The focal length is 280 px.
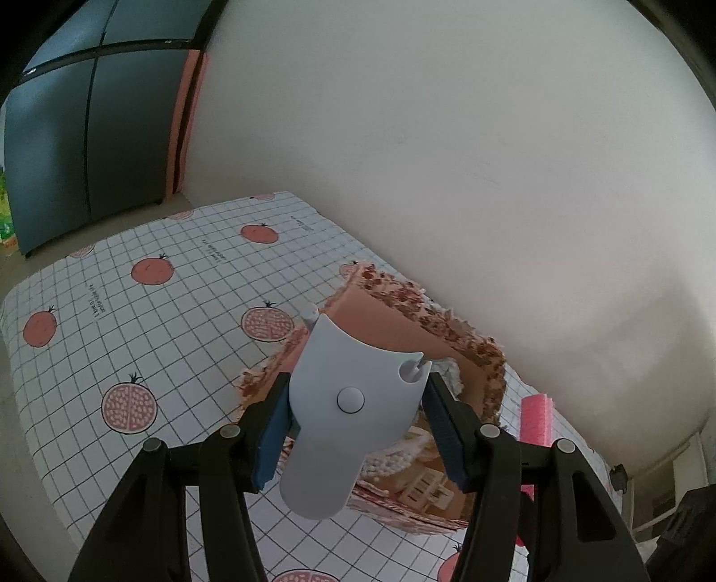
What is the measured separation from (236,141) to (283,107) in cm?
24.9

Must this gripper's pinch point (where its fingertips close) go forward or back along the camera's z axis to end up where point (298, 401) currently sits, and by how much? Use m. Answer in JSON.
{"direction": "back", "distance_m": 0.036}

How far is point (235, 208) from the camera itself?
47.5 cm

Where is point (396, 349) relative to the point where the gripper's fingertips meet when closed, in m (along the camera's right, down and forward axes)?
(0.054, 0.022, 0.227)

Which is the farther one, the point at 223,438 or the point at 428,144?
the point at 428,144

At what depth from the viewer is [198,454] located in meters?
0.063

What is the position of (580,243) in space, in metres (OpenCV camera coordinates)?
(0.398, -0.112, 0.358)

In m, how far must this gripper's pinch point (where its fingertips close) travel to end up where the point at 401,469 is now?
0.121

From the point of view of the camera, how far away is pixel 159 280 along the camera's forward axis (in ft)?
0.980

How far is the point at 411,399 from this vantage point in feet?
0.311

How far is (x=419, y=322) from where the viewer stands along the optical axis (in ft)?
1.076

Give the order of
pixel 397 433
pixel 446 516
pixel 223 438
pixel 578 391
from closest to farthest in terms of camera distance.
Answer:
pixel 223 438, pixel 397 433, pixel 446 516, pixel 578 391

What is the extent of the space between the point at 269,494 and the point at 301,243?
395 mm

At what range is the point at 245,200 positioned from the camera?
0.508 meters

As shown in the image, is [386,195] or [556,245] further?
[386,195]

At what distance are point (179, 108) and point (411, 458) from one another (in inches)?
51.38

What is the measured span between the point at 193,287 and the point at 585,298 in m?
0.648

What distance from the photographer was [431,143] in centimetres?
44.3

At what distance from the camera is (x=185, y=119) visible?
793 millimetres

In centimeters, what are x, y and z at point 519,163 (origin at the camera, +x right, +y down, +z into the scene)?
(28.5, -25.1, 36.9)

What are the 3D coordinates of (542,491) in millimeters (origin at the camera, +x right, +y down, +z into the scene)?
(53, 53, 51)

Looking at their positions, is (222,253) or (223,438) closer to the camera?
(223,438)

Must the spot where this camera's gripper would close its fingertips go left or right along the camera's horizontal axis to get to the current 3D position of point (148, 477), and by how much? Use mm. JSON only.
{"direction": "left", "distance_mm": 54}

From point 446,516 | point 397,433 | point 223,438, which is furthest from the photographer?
point 446,516

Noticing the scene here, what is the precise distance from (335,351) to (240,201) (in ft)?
1.693

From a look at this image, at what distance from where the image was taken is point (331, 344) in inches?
4.17

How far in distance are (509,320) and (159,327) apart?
1.913 feet
